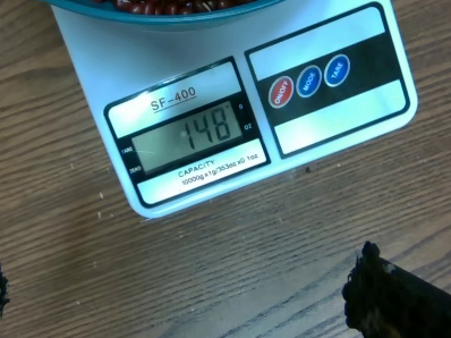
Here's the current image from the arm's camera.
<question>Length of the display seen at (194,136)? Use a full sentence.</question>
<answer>The longest side of the display seen at (194,136) is approximately 2 inches.</answer>
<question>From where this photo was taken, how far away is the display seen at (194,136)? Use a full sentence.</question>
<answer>The distance between the lens and the display seen at (194,136) is 7 inches.</answer>
